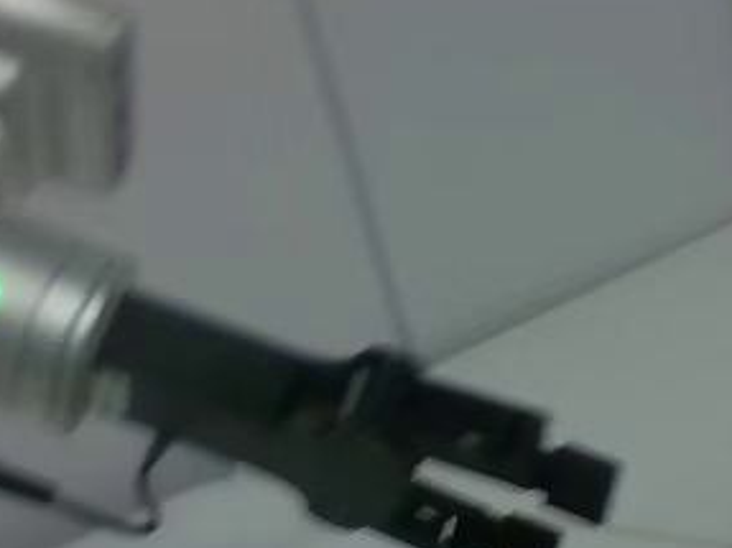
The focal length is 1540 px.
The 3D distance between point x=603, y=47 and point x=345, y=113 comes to 0.234 m.
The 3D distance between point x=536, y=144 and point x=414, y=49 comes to 0.125 m.
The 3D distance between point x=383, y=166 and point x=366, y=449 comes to 0.613 m.
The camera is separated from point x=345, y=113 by 1.051 m.
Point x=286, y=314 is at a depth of 1.034 m.
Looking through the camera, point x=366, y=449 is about 0.470 m away.
